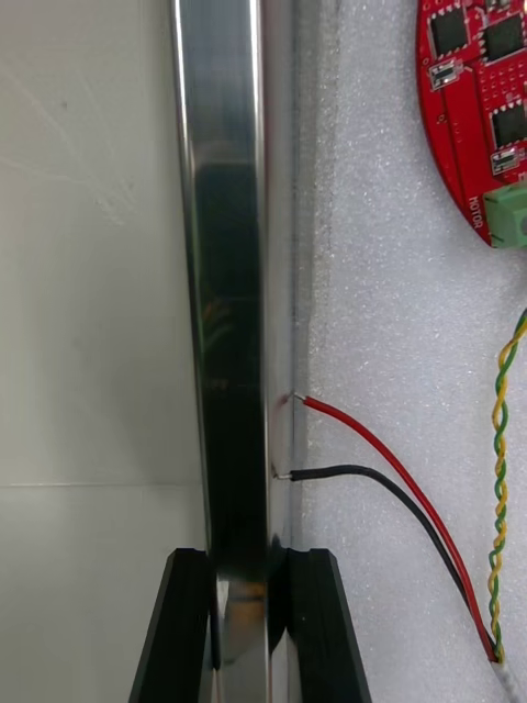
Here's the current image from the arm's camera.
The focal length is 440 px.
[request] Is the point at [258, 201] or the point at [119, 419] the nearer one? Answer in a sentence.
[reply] I'd say the point at [258, 201].
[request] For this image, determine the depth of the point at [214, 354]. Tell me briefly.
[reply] Depth: 2.8 inches.
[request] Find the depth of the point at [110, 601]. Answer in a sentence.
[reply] The point at [110, 601] sits about 5.1 inches away.
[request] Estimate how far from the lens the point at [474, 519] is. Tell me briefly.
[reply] Roughly 4.3 inches from the viewpoint.
